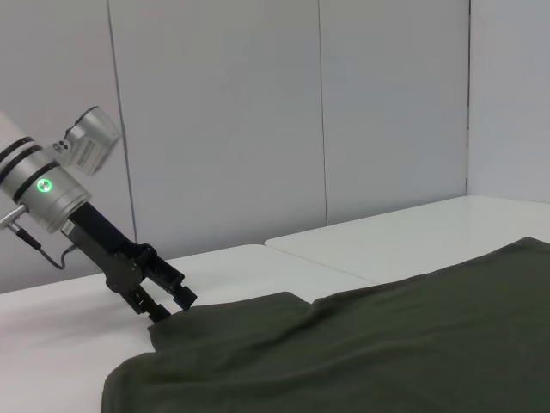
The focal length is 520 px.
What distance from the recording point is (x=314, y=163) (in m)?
1.063

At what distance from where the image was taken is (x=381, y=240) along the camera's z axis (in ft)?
3.003

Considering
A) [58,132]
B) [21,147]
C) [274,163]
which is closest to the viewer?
[21,147]

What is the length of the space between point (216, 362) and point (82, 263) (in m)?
0.472

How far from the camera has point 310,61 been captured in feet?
3.359

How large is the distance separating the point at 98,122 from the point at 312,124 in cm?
51.2

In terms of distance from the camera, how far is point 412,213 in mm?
1122

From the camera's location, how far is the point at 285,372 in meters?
0.461

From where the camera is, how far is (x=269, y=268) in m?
0.792

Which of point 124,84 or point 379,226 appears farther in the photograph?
point 379,226

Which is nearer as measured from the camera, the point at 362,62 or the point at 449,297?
the point at 449,297

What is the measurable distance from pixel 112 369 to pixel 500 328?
1.255ft

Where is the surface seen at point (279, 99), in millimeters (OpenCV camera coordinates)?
(-1, -209, 1003)

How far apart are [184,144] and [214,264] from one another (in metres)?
0.233

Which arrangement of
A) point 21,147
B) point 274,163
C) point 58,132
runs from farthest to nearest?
point 274,163 > point 58,132 > point 21,147

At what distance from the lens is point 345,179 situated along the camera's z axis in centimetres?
110.8

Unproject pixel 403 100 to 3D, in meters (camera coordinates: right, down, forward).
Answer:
(0.271, -0.237, 1.149)

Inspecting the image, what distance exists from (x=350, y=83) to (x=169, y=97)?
384 mm

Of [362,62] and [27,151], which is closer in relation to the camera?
[27,151]

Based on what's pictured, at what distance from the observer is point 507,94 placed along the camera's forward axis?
1.148 meters

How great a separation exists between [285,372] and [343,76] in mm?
745

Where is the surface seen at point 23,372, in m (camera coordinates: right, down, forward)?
(-0.248, 0.159, 0.509)

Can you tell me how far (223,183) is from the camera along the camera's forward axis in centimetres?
97.1
